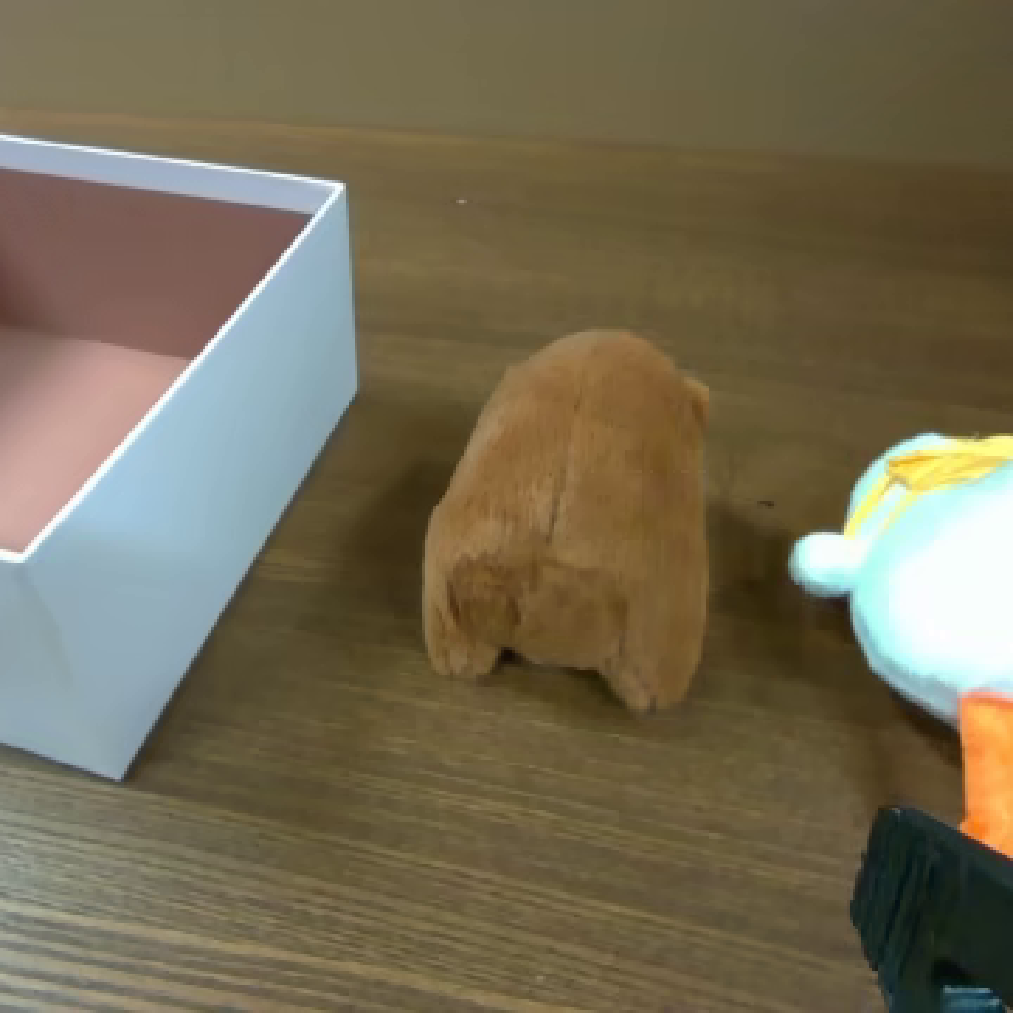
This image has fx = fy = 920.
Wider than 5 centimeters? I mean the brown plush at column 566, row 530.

Yes.

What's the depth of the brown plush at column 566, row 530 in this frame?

Roughly 230 millimeters.

